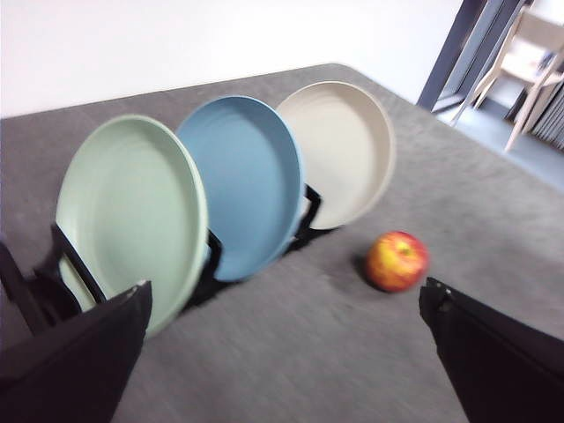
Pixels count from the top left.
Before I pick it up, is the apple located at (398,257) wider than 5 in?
nope

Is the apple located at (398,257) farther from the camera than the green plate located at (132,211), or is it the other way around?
apple

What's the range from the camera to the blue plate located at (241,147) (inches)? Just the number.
17.8

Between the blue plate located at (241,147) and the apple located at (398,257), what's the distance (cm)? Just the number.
22.5

